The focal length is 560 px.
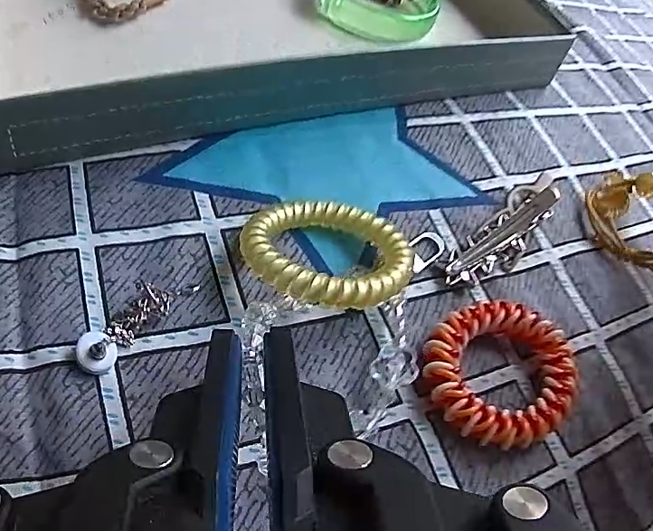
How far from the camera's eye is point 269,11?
262 mm

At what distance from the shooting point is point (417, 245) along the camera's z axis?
0.203 meters

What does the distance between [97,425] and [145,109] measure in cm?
10.7

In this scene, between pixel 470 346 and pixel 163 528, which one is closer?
pixel 163 528

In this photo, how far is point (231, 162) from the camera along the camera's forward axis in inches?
8.03

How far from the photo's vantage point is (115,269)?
0.552ft

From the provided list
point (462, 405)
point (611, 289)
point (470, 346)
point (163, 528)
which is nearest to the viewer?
point (163, 528)

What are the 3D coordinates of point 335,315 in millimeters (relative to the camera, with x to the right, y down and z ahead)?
(3, 16, 179)

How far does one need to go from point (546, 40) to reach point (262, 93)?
0.497 ft

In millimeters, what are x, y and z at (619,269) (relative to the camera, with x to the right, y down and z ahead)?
(129, 5, 222)

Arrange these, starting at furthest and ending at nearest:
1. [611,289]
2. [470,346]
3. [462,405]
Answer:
1. [611,289]
2. [470,346]
3. [462,405]

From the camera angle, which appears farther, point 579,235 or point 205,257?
point 579,235

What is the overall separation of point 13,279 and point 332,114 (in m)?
0.144

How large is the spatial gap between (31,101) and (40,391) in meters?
0.091

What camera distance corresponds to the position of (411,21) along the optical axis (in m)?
0.257

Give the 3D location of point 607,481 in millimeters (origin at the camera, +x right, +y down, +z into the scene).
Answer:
(98, 76, 165)

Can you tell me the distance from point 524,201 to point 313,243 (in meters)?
0.098

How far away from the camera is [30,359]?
14.5 centimetres

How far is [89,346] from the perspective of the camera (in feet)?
0.491

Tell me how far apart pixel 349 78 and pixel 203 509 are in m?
0.180

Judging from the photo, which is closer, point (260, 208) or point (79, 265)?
point (79, 265)

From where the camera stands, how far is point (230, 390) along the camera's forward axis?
96 mm

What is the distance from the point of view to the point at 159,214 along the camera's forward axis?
0.602ft
